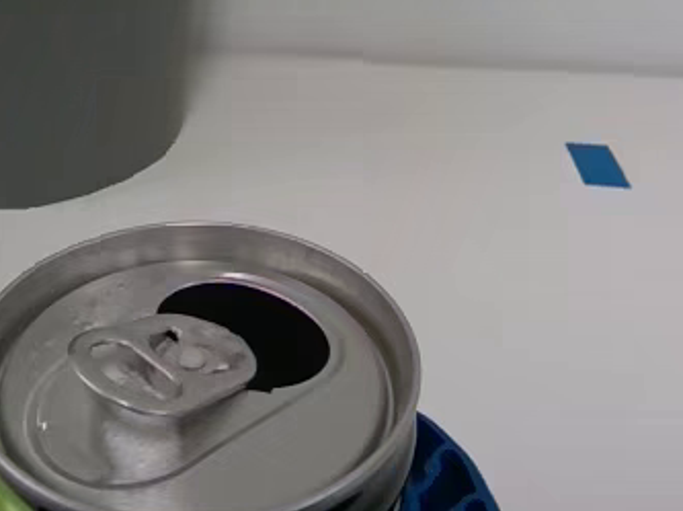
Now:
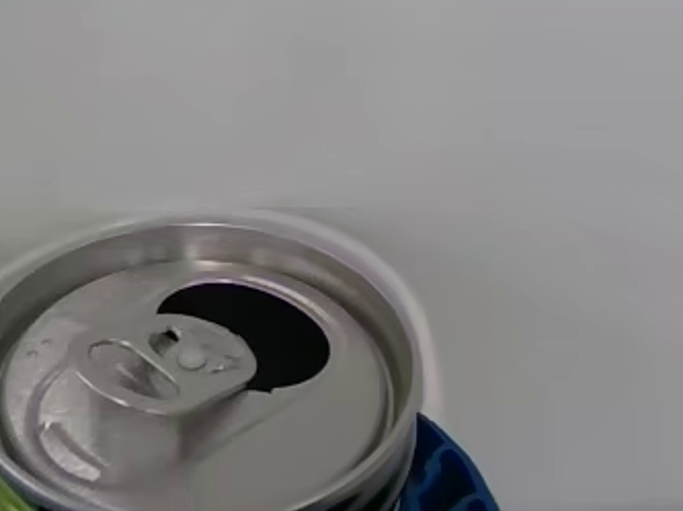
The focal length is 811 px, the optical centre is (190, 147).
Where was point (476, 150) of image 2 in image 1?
out of view
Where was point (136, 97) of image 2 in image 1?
out of view
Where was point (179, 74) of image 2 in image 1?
out of view
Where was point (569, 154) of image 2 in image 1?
out of view
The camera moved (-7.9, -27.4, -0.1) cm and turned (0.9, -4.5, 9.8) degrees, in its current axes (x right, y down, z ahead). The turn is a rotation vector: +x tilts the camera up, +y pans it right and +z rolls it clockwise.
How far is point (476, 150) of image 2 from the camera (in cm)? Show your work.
Match in image 1: out of view, so can't triangulate
Estimated depth ≈ 34.4 cm
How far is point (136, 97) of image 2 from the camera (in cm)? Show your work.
Match in image 1: out of view, so can't triangulate
Estimated depth ≈ 35.3 cm
